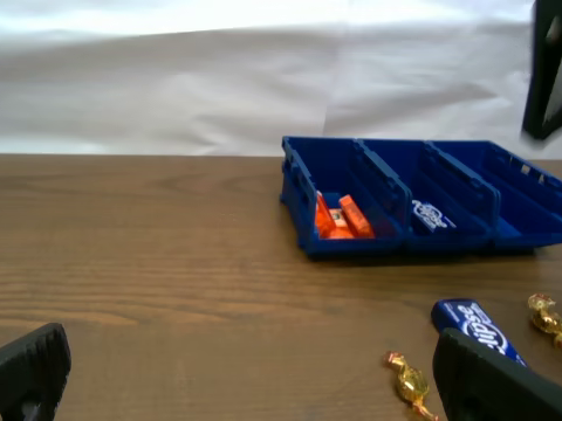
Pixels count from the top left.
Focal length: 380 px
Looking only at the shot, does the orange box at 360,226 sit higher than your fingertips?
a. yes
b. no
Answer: a
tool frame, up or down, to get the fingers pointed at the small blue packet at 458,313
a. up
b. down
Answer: b
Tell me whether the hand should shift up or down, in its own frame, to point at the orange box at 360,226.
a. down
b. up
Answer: a
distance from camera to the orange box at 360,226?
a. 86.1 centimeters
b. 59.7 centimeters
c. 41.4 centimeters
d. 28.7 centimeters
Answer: c
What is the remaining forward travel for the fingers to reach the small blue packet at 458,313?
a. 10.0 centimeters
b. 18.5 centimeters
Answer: b
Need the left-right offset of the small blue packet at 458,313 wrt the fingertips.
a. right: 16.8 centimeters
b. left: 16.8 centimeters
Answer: a
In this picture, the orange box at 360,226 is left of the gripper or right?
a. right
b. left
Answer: a
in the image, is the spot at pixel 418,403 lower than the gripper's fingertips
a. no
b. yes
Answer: b
